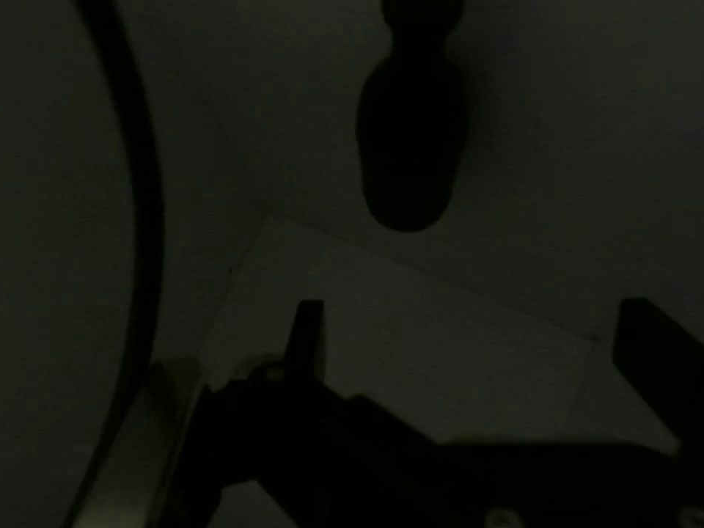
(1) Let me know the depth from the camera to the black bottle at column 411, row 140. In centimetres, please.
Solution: Approximately 15.9 centimetres.
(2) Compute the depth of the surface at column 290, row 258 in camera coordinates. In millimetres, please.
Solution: Close to 380 millimetres.
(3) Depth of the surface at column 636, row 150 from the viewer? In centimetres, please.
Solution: Its depth is about 15.8 centimetres.
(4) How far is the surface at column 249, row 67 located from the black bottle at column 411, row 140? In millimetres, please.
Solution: Around 86 millimetres, point to point.
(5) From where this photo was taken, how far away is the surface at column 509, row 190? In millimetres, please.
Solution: Around 211 millimetres.
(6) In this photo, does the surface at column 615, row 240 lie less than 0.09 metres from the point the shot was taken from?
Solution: No.
